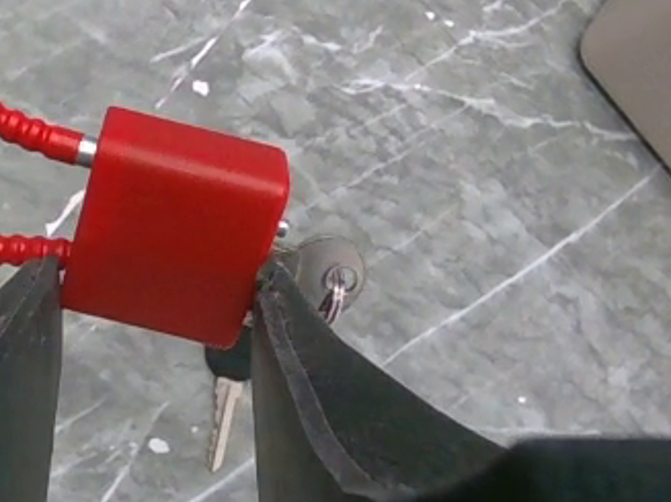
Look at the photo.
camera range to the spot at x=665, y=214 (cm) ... 47.8
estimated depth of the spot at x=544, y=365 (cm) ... 43.4
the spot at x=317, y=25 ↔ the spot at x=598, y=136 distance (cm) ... 16.0
